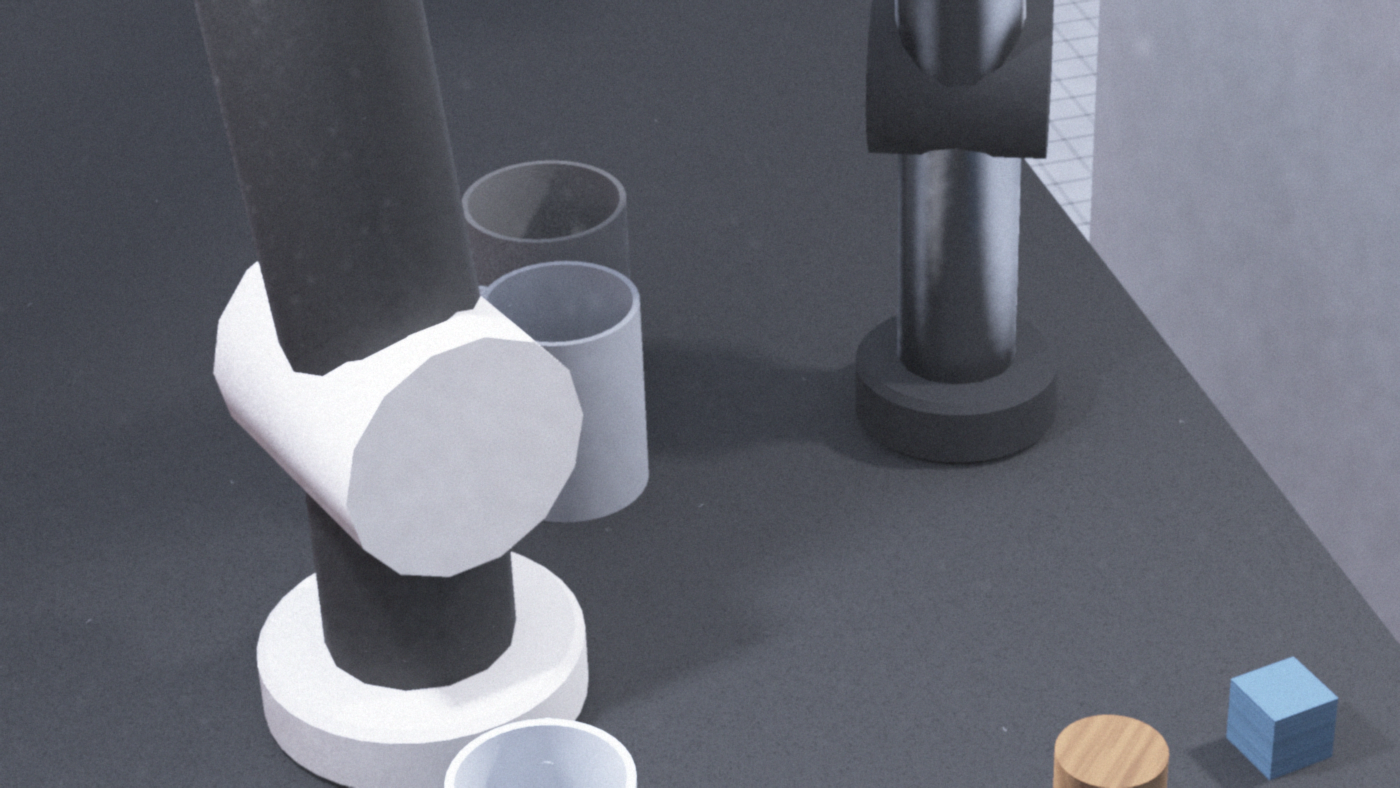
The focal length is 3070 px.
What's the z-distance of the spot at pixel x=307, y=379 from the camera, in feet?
Close to 4.0 feet.
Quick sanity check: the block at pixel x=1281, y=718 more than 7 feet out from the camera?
no
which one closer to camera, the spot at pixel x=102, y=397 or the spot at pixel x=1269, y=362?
The spot at pixel x=102, y=397 is closer to the camera.
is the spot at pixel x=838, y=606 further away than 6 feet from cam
no
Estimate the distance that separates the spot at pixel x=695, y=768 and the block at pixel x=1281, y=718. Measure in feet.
The distance is about 0.8 feet.
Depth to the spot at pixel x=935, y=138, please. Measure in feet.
4.6 feet, roughly.
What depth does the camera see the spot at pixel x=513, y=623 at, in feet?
Depth: 4.3 feet.
